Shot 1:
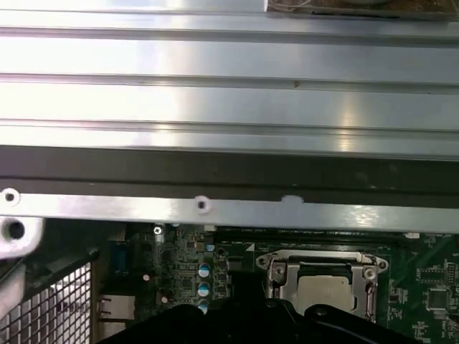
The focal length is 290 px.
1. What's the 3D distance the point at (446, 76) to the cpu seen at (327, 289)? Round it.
21cm
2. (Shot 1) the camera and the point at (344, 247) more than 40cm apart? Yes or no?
no
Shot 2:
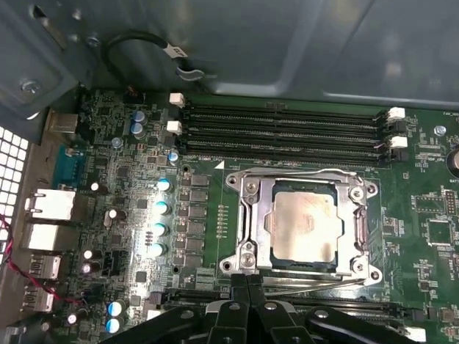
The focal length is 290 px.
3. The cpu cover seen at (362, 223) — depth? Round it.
19cm
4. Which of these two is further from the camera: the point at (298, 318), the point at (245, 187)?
the point at (245, 187)
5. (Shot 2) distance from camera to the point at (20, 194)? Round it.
16cm
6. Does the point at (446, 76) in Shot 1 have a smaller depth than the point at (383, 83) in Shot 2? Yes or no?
no
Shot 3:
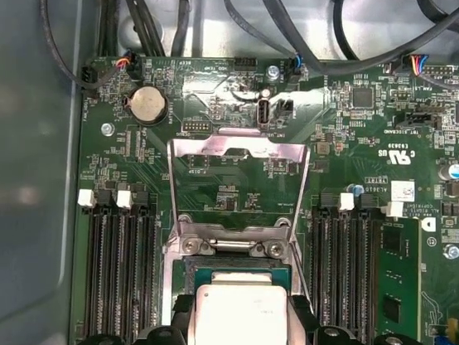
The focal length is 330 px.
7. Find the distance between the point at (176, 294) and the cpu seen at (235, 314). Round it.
4cm
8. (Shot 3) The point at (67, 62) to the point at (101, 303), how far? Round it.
13cm
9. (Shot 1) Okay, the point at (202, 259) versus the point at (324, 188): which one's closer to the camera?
the point at (324, 188)
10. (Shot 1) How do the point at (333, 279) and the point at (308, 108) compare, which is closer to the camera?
the point at (333, 279)
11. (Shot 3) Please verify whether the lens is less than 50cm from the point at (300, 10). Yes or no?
yes
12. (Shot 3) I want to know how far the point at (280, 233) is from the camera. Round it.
18cm
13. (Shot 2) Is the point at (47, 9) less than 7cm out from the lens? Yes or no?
no
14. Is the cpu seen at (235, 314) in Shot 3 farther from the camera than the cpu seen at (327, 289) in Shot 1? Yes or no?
no
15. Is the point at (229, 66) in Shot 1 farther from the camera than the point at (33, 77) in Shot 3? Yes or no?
yes
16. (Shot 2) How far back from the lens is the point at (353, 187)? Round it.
19cm
